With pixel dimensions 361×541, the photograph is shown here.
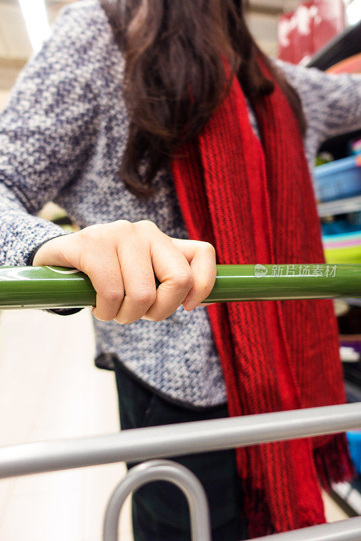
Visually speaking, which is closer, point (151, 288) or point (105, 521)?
point (151, 288)

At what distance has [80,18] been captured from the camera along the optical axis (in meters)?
0.49

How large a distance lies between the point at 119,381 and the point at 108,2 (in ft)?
2.05

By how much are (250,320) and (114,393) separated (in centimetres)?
178

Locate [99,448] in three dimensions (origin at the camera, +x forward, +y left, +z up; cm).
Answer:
(31, 8, -17)

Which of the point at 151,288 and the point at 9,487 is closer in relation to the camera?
the point at 151,288

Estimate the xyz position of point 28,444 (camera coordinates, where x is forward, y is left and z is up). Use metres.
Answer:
(0.30, 0.14, -0.16)

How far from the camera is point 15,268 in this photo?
279mm

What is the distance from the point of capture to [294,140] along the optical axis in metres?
0.68

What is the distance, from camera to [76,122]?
0.48 meters

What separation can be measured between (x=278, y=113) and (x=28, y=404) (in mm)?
2049

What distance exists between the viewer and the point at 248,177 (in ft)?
1.86

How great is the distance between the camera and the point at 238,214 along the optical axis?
1.72 feet

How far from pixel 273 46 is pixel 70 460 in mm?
5172

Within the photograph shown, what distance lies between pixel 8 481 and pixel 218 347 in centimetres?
156

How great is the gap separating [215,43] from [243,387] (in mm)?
563

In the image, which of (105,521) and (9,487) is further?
(9,487)

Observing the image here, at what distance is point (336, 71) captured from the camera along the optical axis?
115cm

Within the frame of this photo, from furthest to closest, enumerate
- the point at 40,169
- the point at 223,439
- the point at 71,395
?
the point at 71,395
the point at 40,169
the point at 223,439

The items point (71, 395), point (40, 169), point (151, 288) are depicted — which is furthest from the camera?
point (71, 395)

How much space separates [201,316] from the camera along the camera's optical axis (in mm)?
538

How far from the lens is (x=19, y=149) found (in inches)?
17.3

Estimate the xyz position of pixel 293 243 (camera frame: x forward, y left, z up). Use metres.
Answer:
(0.63, -0.22, 0.05)
